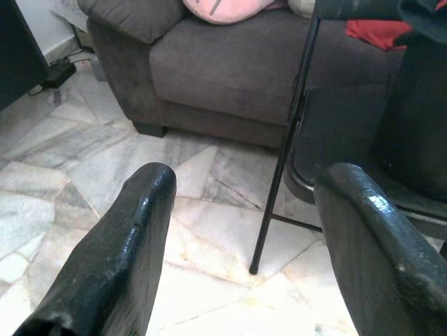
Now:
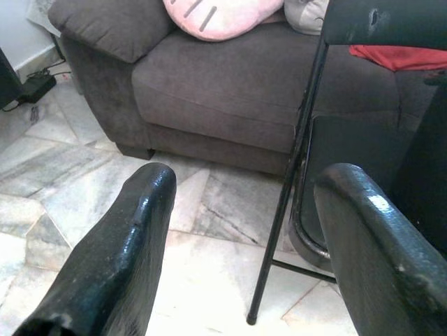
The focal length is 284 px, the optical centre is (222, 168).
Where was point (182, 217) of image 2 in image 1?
[192, 186]
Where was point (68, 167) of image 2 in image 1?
[89, 143]
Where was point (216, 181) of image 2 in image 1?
[223, 156]
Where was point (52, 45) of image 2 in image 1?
[72, 36]
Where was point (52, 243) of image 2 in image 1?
[77, 206]
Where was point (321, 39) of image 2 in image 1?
[314, 15]
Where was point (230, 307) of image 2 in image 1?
[235, 260]
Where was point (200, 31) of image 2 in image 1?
[210, 15]
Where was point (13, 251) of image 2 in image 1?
[44, 212]
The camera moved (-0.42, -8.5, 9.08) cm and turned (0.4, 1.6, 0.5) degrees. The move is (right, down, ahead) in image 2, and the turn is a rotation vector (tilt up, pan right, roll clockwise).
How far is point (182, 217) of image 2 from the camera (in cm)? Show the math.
Match in image 1: (192, 186)
Lens distortion: small
With the camera's turn undone = (192, 186) rotated by (-0.4, -1.6, -0.5) degrees = (184, 188)
Disparity in y = 188 − 217 = -29 px
Pixels from centre = 188 − 168 = 20 px
Depth = (focal length × move down − pixels from centre × move ahead) / disparity = (284 × (-8.5) − 20 × 9.08) / (-29) = (-2414 − 181.6) / (-29) = -2595.6 / (-29) = 89.5 cm
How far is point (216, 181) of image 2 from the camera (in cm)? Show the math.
Match in image 1: (223, 156)
Lens distortion: small
With the camera's turn undone = (223, 156) rotated by (-0.4, -1.6, -0.5) degrees = (215, 158)
Disparity in y = 158 − 181 = -23 px
Pixels from centre = 158 − 168 = -10 px
Depth = (focal length × move down − pixels from centre × move ahead) / disparity = (284 × (-8.5) − (-10) × 9.08) / (-23) = (-2414 − (-90.8)) / (-23) = -2323.2 / (-23) = 101.0 cm
